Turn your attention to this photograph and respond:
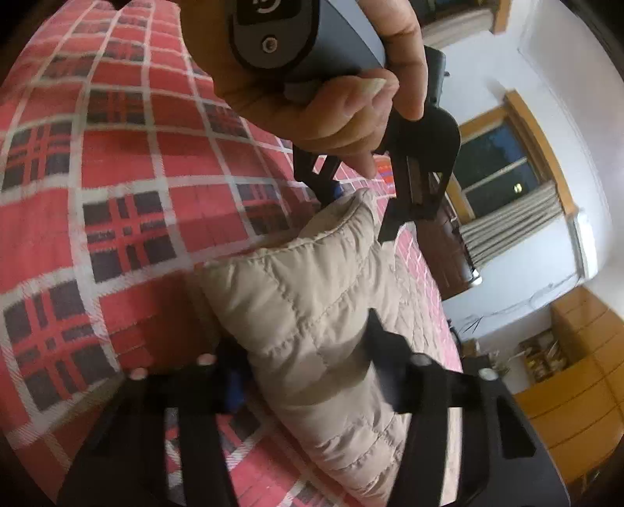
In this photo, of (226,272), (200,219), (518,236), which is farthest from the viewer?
(518,236)

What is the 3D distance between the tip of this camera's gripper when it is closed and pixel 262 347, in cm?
5.1

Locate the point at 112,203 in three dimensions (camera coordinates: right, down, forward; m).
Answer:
(-0.099, -0.027, 0.085)

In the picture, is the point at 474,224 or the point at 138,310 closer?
the point at 138,310

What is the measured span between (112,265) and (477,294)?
309.3cm

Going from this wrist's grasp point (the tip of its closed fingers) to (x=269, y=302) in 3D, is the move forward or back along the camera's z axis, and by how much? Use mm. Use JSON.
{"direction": "back", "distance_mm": 44}

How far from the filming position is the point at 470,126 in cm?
207.5

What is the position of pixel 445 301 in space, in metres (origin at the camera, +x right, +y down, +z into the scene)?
(1.590, 0.531, 2.545)

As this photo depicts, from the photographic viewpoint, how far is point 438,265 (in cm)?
246.5

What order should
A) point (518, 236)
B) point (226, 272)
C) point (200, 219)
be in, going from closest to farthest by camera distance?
point (226, 272) → point (200, 219) → point (518, 236)

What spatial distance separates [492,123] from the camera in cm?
190.5

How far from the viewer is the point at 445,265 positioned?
2.428 meters

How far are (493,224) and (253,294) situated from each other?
2823 mm

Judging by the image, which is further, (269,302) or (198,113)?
(198,113)

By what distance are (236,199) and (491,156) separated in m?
3.115

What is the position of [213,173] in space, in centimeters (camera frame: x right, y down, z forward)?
(-6.9, -5.8, 14.7)

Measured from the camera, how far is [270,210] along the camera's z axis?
0.578 ft

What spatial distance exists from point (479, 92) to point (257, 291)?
3219 millimetres

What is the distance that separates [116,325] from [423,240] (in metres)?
2.782

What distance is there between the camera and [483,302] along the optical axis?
2.331 metres

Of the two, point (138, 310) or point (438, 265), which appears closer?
point (138, 310)

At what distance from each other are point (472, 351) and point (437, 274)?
3.391 feet

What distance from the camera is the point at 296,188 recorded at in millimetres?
218

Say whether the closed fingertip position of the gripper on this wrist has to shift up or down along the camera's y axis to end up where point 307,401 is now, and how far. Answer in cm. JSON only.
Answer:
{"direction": "down", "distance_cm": 2.6}

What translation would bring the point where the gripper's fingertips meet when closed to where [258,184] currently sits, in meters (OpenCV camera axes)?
(-0.044, -0.094, 0.049)

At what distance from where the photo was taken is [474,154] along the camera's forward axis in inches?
85.75

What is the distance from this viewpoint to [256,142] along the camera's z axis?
20.1 centimetres
